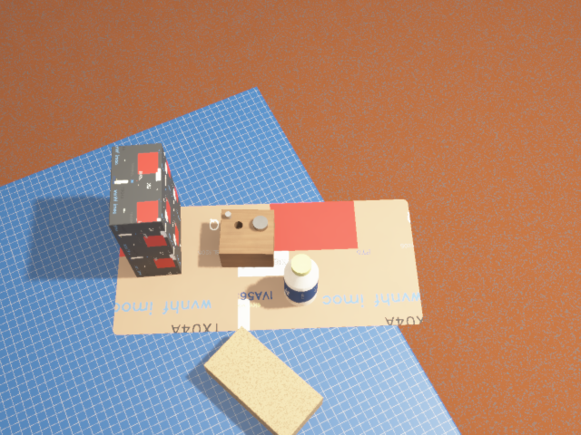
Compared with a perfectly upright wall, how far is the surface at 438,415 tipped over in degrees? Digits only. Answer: 90
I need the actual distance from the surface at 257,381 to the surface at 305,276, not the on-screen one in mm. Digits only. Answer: 164
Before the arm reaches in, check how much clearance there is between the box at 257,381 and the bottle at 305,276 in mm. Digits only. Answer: 86
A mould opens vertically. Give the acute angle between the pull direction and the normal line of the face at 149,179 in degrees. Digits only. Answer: 0
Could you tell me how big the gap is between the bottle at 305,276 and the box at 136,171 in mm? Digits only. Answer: 168
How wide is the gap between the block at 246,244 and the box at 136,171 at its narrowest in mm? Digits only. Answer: 65
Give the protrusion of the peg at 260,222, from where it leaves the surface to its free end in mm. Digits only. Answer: 10
